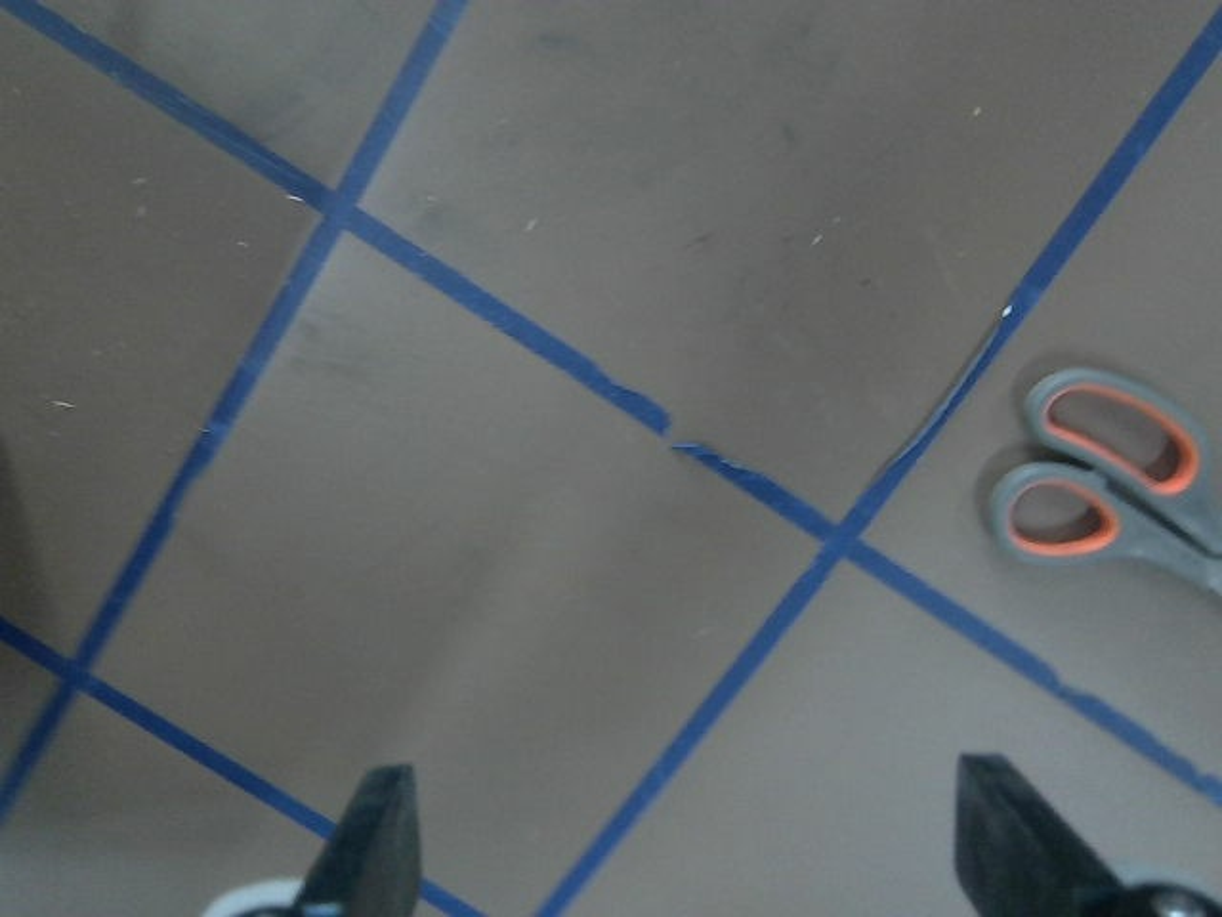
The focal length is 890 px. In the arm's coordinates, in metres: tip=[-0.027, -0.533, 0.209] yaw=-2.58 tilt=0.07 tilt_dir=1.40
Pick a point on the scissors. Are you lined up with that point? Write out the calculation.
Scissors: at (1152, 514)
Going straight down, the gripper lands at: (671, 527)
Gap right in the image ≈ 0.184 m
Gap up in the image ≈ 0.006 m
Image right, in the arm's axes = (cos(yaw), sin(yaw)) = (cos(-2.58), sin(-2.58)) = (-0.846, -0.533)
Image up, in the arm's axes = (-sin(yaw), cos(yaw)) = (0.533, -0.846)
Move = gap right × image right + gap up × image up = 0.184 × (-0.846, -0.533) + 0.006 × (0.533, -0.846) = (-0.152, -0.103) m
Goal = tip + move = (-0.027, -0.533) + (-0.152, -0.103) = (-0.179, -0.636) m
Length of the move = √((-0.152)² + (-0.103)²) = 0.184 m
Lined up (within 0.02 m)? 0.184 ≥ 0.02, so no
